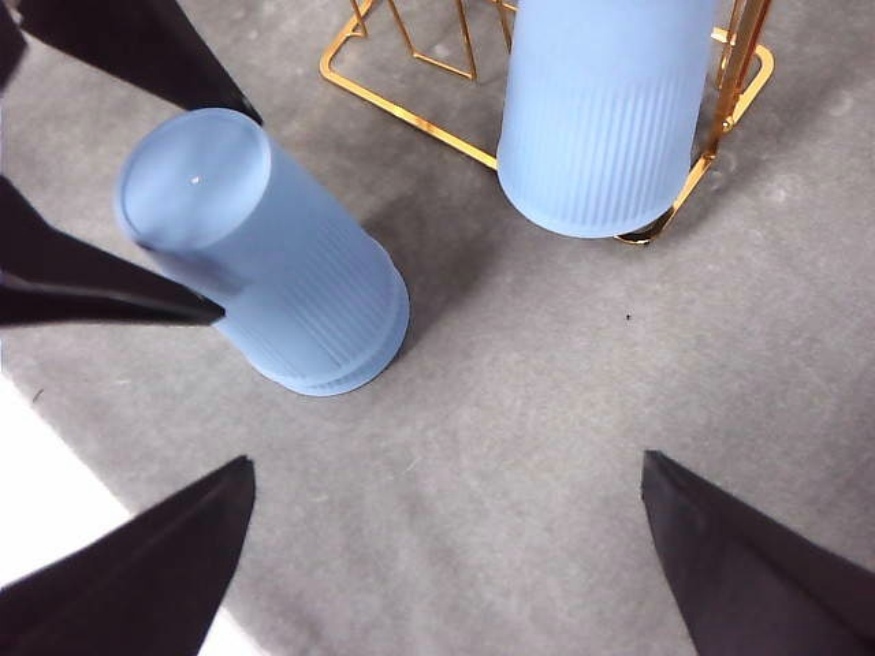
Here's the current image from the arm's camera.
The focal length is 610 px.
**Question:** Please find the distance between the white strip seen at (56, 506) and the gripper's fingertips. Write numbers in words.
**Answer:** two hundred eighty millimetres

